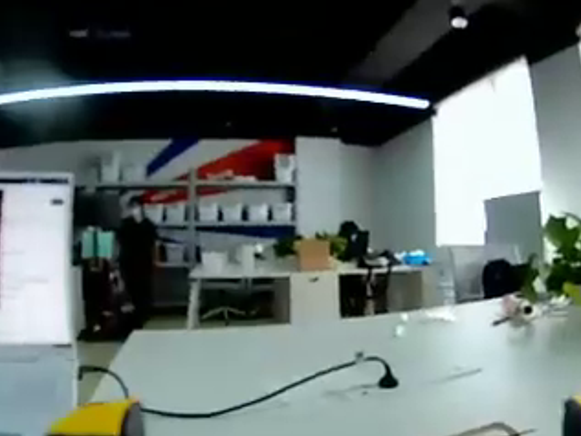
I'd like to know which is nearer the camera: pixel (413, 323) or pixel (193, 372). Pixel (193, 372)
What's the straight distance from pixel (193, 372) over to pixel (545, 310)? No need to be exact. Around 4 feet
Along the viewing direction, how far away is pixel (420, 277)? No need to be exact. Around 10 feet
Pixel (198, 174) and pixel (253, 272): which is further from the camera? Pixel (198, 174)
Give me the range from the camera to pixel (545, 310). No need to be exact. Around 3 feet
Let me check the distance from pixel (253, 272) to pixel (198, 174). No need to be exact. Around 9 feet
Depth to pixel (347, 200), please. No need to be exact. Around 18 feet
